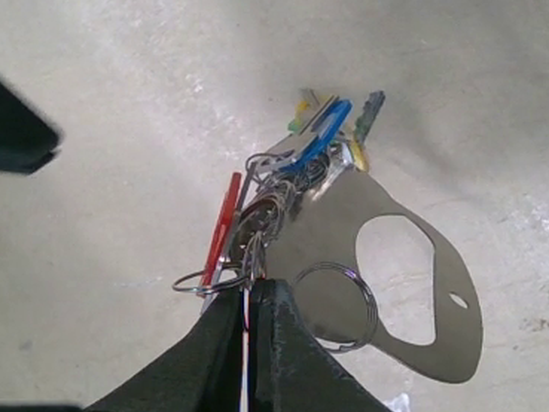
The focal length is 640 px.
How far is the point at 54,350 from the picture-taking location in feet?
1.325

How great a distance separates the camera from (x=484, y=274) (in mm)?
308

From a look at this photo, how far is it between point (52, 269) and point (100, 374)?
7.0 cm

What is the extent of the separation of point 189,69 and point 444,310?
0.584ft

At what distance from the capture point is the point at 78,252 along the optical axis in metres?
0.380

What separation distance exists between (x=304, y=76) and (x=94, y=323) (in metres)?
0.197

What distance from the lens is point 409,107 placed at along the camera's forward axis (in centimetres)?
30.0

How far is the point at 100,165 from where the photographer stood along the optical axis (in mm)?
361

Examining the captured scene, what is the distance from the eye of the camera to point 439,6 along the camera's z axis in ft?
0.936

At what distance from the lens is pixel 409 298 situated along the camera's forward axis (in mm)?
323

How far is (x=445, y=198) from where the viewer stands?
305 mm

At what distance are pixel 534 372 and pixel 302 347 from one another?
0.249 meters

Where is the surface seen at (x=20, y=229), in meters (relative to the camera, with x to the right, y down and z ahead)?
(-0.153, 0.014, 0.389)

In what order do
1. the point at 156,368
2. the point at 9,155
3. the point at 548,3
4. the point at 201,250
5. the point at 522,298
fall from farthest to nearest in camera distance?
1. the point at 201,250
2. the point at 522,298
3. the point at 548,3
4. the point at 9,155
5. the point at 156,368

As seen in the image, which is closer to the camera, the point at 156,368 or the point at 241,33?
the point at 156,368

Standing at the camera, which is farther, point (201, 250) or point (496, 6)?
point (201, 250)

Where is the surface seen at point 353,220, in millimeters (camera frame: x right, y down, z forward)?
(40, 7, 322)

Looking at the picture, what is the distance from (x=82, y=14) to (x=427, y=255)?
22.1 cm

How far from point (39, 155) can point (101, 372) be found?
29.9 cm

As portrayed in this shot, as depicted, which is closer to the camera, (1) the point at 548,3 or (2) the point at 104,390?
(1) the point at 548,3

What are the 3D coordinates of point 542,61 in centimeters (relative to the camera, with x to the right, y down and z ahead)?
(11.9, -6.4, 27.7)

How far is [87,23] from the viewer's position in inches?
13.47

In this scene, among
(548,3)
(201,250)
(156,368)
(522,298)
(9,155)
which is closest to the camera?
(156,368)
